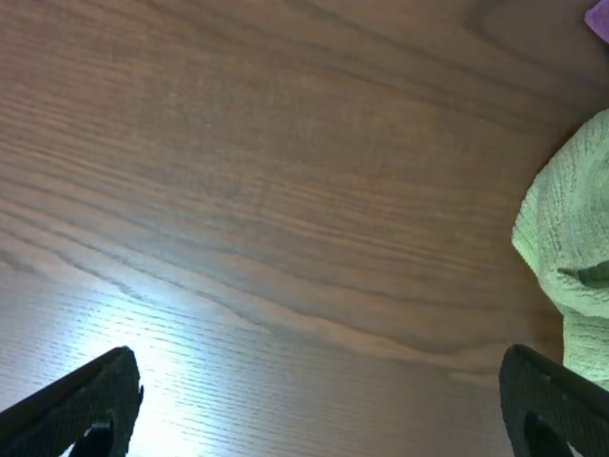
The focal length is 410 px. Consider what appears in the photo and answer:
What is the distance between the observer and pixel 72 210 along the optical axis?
30.3 centimetres

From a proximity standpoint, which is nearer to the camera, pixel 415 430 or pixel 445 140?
pixel 445 140

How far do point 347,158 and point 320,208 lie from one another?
41mm

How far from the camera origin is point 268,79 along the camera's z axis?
292 mm

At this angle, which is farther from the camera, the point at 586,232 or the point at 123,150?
the point at 123,150

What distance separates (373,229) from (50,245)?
0.783ft

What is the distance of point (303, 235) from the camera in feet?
0.99

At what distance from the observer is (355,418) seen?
0.32m

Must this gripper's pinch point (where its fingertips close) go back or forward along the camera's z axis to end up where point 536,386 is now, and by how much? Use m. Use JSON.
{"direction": "back", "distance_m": 0.018}

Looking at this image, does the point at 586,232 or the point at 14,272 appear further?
the point at 14,272

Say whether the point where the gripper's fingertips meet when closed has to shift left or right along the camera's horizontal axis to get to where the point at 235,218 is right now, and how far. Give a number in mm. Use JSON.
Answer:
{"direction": "left", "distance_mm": 52}

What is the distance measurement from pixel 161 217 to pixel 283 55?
0.478 feet

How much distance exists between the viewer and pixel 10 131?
0.30 m

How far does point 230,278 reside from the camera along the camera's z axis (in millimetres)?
306

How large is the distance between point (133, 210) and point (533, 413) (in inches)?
11.23

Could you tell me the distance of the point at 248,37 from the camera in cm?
29.0

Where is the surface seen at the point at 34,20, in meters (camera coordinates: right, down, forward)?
(-0.190, -0.146, 0.291)

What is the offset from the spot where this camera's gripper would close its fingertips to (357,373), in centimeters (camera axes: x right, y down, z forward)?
(3.8, 7.6, 21.6)

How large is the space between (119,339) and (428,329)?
0.23 metres

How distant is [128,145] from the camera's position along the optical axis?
0.30 m

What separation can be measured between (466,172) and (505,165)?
0.03 metres

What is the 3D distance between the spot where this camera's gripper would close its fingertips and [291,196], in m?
0.21

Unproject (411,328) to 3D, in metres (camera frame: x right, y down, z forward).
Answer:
(0.081, 0.075, 0.307)

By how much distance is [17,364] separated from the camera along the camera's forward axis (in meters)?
0.32

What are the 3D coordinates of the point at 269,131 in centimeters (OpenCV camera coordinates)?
(-2.5, -7.0, 29.6)
